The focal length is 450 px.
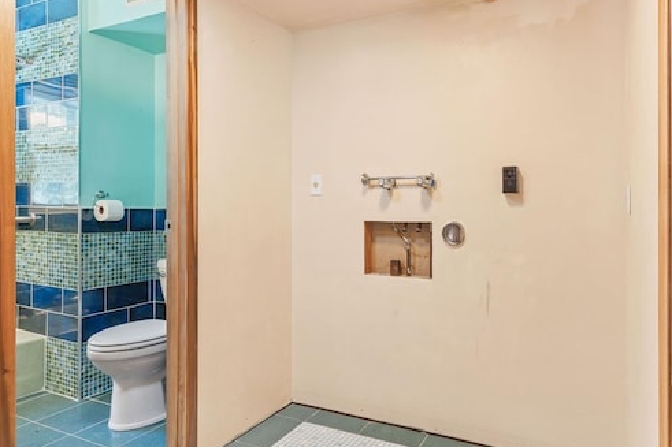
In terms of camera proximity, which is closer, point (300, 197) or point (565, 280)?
point (565, 280)

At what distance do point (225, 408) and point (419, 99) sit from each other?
182 centimetres

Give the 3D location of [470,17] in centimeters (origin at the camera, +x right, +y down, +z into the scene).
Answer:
(66, -102, 214)

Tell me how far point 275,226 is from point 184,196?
66 centimetres

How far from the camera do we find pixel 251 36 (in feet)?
7.72

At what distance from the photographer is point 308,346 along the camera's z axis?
8.75ft

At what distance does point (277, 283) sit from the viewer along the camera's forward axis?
102 inches

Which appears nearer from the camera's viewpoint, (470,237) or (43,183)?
(470,237)

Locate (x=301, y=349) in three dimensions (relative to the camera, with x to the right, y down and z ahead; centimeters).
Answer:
(-19, 74, 269)

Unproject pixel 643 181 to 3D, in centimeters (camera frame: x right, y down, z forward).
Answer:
(91, -12, 125)

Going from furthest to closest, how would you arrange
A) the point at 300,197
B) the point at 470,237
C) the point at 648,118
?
1. the point at 300,197
2. the point at 470,237
3. the point at 648,118

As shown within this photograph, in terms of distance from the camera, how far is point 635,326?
152 centimetres

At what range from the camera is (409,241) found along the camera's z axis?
7.99 ft

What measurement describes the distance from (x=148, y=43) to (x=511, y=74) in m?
2.34

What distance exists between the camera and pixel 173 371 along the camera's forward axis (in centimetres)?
206

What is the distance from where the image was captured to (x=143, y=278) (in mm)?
3170

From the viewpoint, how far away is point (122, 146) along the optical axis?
3.06m

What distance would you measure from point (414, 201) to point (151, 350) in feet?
5.10

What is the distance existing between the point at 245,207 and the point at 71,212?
1209 millimetres

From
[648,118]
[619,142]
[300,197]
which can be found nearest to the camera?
[648,118]

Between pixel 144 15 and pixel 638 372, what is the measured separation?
2.95 metres

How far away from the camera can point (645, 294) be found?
4.19ft

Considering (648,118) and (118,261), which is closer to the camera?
(648,118)
